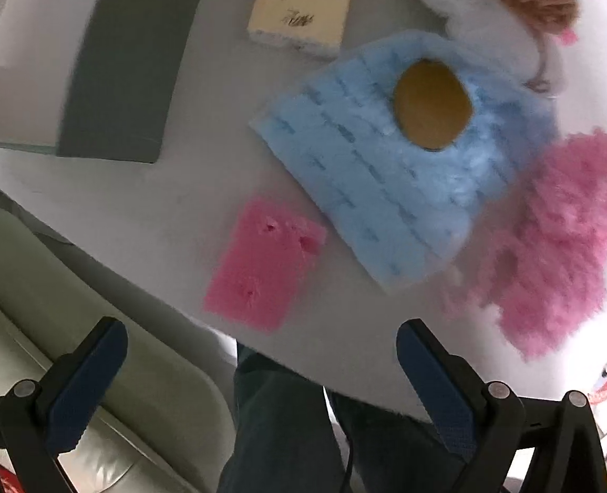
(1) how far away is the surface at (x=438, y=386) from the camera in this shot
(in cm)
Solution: About 8.2 centimetres.
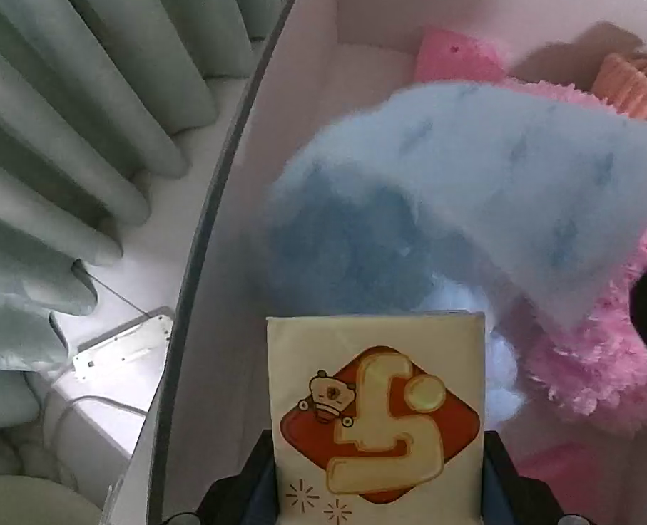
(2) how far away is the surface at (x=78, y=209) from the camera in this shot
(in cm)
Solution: About 70.1 centimetres.
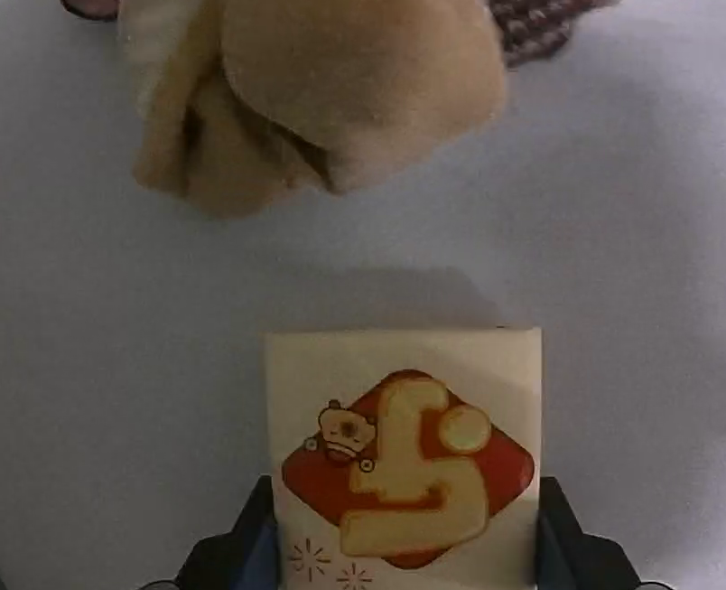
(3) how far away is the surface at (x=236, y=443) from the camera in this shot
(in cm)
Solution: About 12.8 centimetres.
